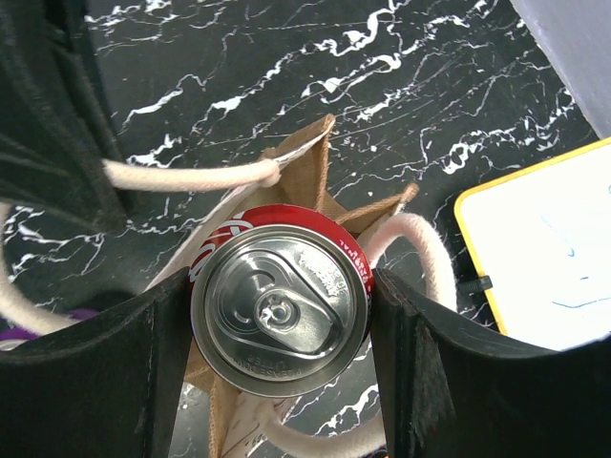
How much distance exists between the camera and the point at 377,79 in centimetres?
40.4

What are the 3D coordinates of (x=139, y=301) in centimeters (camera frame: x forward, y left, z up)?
(10.3, 4.6, -1.9)

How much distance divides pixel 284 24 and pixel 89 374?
1.321 feet

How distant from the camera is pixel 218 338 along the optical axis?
11.4 centimetres

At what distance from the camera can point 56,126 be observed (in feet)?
0.38

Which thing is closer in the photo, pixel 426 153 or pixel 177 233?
pixel 177 233

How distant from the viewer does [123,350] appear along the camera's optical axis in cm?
8.0

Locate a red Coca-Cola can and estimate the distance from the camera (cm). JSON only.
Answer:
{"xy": [280, 310], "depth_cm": 11.3}

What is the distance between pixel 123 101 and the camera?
1.155 feet

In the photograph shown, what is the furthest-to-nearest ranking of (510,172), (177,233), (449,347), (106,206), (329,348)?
(510,172), (177,233), (106,206), (329,348), (449,347)

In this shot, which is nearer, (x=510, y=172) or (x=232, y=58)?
(x=232, y=58)

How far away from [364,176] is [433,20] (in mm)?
202

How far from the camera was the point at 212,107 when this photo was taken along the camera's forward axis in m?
0.37

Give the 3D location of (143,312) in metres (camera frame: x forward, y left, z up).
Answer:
(0.096, 0.042, -0.020)

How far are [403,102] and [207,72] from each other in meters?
0.21

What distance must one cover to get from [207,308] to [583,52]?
1.706 feet

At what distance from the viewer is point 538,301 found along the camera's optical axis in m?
0.36

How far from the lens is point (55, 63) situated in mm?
110
